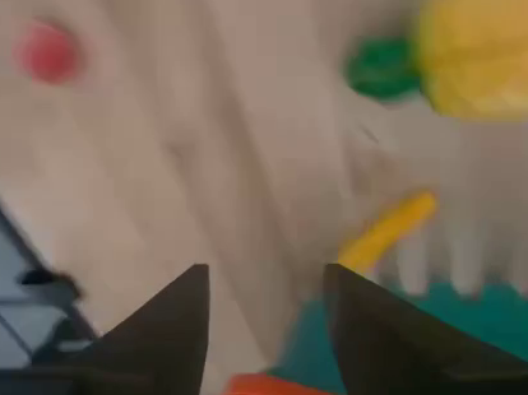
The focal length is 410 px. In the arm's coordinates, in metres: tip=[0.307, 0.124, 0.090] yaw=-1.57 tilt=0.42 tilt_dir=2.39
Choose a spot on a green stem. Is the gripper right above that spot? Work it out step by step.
Green stem: pixel (383, 69)
Spot straight below the gripper: (322, 112)
Offset right in the picture ≈ 0.020 m
Offset up in the picture ≈ 0.033 m
Picture right, in the arm's axes = (cos(yaw), sin(yaw)) = (cos(-1.57), sin(-1.57)) = (0.001, -1.000)
Picture up, in the arm's axes = (-sin(yaw), cos(yaw)) = (1.000, 0.001)
Move = offset right * picture right + offset up * picture up = 0.020 * (0.001, -1.000) + 0.033 * (1.000, 0.001) = (0.033, -0.020) m
Target = tip + move = (0.307, 0.124) + (0.033, -0.020) = (0.340, 0.104) m
Distance to move = sqrt(0.033^2 + (-0.020)^2) = 0.039 m
Lined up (within 0.02 m)? 0.039 >= 0.02, so no
